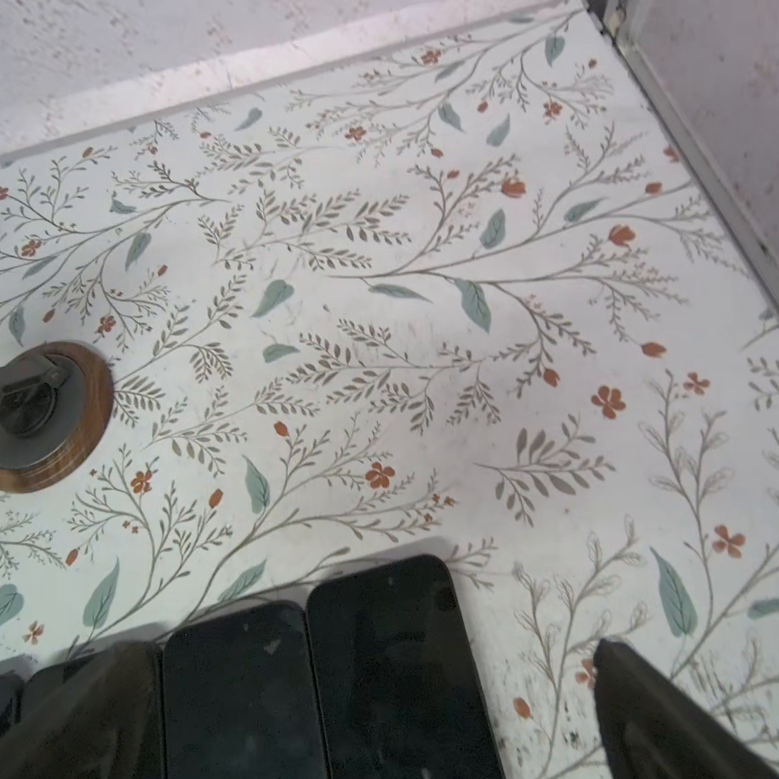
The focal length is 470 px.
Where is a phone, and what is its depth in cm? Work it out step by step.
Position in the image: (415, 766)
Edges: (323, 730), (480, 690)
Size in pixels = sqrt((480 - 323)^2 + (730 - 690)^2) = 162 px
Actual size ≈ 7.0 cm
Distance from the camera = focal length * actual size / size in pixels = 470 * 7.0 / 162 = 20.3 cm
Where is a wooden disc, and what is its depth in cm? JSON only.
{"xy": [28, 480], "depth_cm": 27.1}
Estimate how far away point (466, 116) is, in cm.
34.1
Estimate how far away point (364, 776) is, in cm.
19.4
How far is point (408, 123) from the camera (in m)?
0.347
